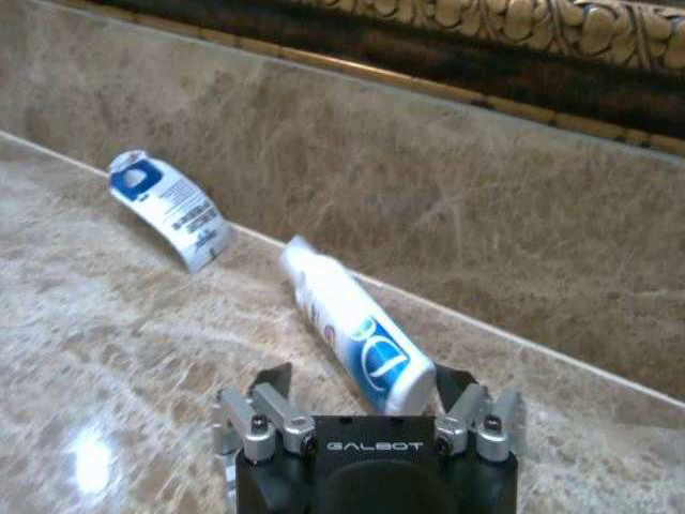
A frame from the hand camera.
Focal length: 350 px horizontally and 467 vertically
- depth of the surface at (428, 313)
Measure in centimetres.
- 28.7 centimetres.
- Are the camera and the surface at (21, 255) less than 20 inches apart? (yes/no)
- Yes.
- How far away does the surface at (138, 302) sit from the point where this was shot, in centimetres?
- 26.3 centimetres.
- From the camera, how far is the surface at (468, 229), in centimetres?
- 26.0 centimetres.
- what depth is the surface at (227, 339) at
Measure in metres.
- 0.248 metres.
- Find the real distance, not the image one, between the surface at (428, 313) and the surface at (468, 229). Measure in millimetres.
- 61 millimetres.
